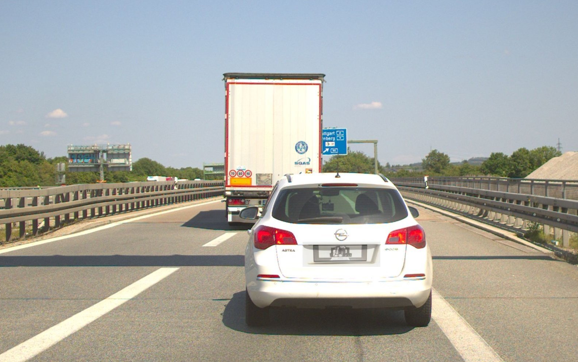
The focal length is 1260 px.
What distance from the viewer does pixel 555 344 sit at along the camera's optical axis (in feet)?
35.5

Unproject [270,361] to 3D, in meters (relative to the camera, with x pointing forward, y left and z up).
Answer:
(10.17, 0.15, -1.45)

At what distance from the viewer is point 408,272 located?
10.6 m

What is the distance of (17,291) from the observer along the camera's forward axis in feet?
51.4

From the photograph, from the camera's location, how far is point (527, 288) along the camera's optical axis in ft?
52.3

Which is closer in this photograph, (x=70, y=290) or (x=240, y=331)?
(x=240, y=331)

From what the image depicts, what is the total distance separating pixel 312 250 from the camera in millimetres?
10635

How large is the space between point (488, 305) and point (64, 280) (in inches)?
243

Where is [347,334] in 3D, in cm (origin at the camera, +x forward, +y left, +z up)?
(1140, -53, -138)

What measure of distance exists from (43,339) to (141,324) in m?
1.23

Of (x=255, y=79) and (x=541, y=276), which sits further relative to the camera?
(x=255, y=79)

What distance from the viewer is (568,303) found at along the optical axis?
557 inches

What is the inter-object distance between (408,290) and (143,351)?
7.42ft

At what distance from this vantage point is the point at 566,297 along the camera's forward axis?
1472 cm

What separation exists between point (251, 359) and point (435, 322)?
6.60 feet

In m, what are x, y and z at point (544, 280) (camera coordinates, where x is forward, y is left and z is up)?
(17.07, -3.48, -1.34)

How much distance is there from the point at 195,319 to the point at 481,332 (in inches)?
119

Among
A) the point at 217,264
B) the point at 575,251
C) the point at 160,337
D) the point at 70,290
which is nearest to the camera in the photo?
the point at 160,337

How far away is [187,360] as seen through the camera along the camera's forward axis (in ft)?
32.9

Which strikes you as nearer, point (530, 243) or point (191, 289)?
point (191, 289)

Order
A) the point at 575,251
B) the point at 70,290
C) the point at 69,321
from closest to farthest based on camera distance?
the point at 69,321 → the point at 70,290 → the point at 575,251

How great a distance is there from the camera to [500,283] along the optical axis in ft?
54.0

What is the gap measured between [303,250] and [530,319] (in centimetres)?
310
